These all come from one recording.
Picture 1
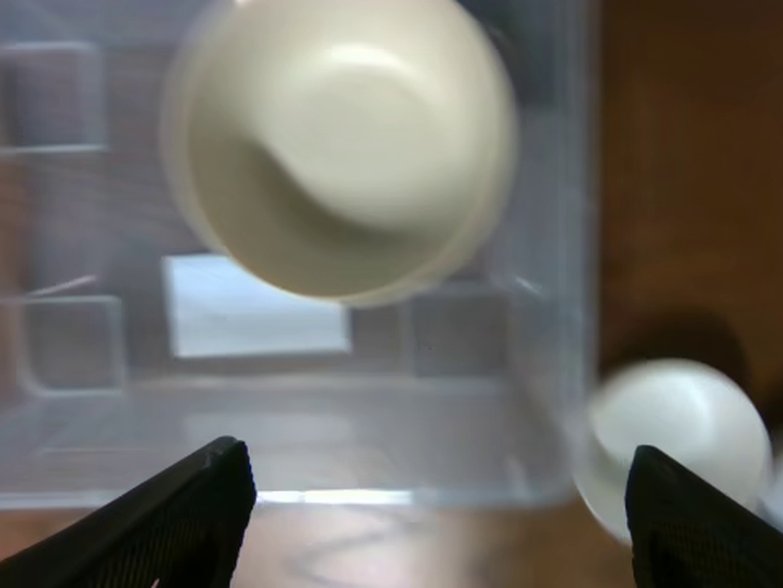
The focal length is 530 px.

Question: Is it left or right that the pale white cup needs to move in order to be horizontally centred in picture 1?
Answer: left

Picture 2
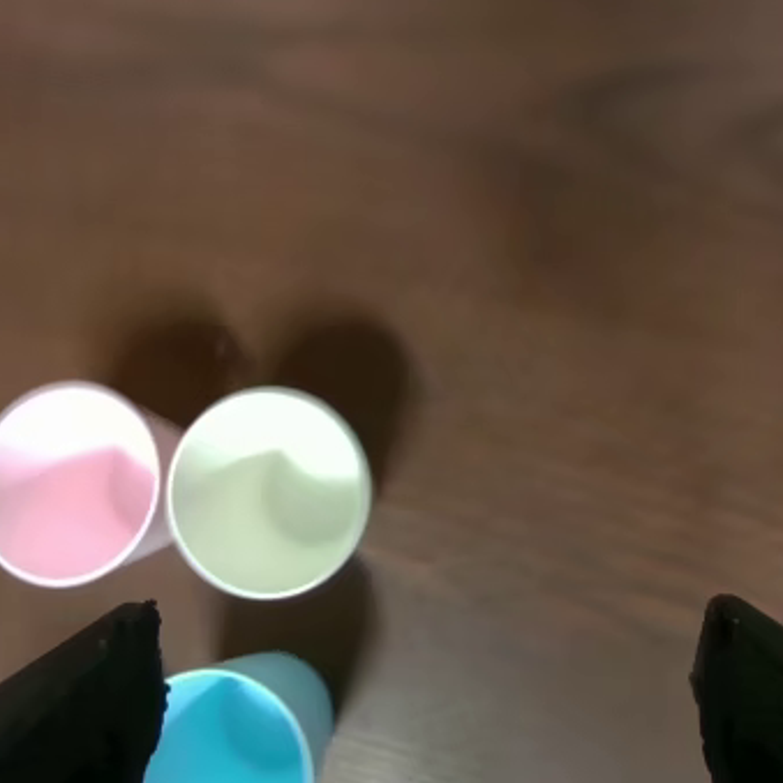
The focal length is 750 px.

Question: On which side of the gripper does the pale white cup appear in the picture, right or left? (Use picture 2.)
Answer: left

